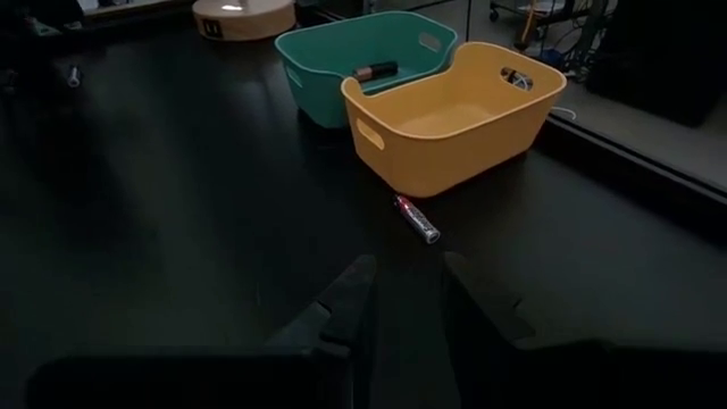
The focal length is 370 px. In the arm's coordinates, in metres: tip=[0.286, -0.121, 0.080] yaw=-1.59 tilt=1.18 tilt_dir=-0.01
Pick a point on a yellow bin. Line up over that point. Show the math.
Yellow bin: pixel (456, 114)
Where the gripper would land: (395, 390)
Error right in the picture ≈ 0.071 m
Error up in the picture ≈ 0.244 m
Picture right, in the arm's axes = (cos(yaw), sin(yaw)) = (cos(-1.59), sin(-1.59)) = (-0.019, -1.000)
Picture up, in the arm's axes = (-sin(yaw), cos(yaw)) = (1.000, -0.019)
Move = error right × picture right + error up × picture up = 0.071 × (-0.019, -1.000) + 0.244 × (1.000, -0.019) = (0.243, -0.076) m
Target = tip + move = (0.286, -0.121) + (0.243, -0.076) = (0.529, -0.197) m
Length of the move = √(0.243² + (-0.076)²) = 0.255 m
Lined up before the move (within 0.02 m)? 0.255 ≥ 0.02, so no
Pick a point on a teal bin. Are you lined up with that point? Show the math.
Teal bin: pixel (375, 71)
Where the gripper would land: (395, 390)
Error right in the picture ≈ -0.002 m
Error up in the picture ≈ 0.327 m
Picture right, in the arm's axes = (cos(yaw), sin(yaw)) = (cos(-1.59), sin(-1.59)) = (-0.019, -1.000)
Picture up, in the arm's axes = (-sin(yaw), cos(yaw)) = (1.000, -0.019)
Move = error right × picture right + error up × picture up = -0.002 × (-0.019, -1.000) + 0.327 × (1.000, -0.019) = (0.327, -0.004) m
Target = tip + move = (0.286, -0.121) + (0.327, -0.004) = (0.613, -0.125) m
Length of the move = √(0.327² + (-0.004)²) = 0.327 m
Lined up (within 0.02 m)? 0.327 ≥ 0.02, so no
